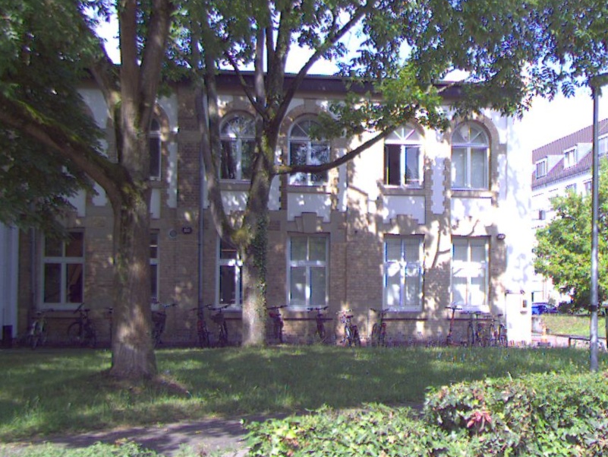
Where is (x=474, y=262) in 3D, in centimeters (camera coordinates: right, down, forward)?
(550, 106, 2373)

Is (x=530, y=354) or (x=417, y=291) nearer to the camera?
(x=530, y=354)

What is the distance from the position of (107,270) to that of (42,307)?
206 cm

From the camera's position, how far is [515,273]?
23.0 meters

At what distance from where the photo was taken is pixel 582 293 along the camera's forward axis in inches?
1578

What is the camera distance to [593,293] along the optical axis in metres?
37.7

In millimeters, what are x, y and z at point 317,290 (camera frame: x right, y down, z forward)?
(460, 1853, 23318)

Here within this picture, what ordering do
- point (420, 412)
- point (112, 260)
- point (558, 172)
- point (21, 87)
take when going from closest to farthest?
point (420, 412) → point (21, 87) → point (112, 260) → point (558, 172)

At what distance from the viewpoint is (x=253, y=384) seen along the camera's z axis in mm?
9523

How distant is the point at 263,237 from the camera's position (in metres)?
17.0

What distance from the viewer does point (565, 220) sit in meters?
41.6

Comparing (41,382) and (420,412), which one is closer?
(420,412)

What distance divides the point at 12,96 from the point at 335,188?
1447 cm

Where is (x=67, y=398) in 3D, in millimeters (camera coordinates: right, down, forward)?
(-2569, 1779, 8301)

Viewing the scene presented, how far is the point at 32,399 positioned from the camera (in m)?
8.43

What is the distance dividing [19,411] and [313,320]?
49.6 ft

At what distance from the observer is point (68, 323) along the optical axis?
72.9 ft

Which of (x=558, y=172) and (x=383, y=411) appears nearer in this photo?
(x=383, y=411)

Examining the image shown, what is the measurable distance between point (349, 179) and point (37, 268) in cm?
937

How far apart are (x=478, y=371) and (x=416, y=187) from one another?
12745 mm

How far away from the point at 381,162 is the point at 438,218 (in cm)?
243

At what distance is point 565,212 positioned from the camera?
39274 mm

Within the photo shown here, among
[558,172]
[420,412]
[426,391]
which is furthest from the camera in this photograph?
[558,172]
